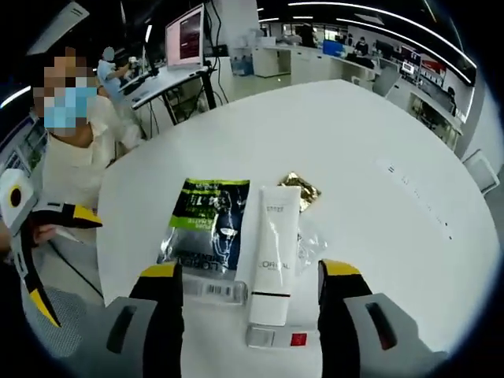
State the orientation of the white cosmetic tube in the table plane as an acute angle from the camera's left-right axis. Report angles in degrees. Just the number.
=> 85
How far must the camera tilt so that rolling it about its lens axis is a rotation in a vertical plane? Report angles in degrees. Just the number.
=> 51
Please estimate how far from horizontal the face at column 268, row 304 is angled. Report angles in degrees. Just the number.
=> 6
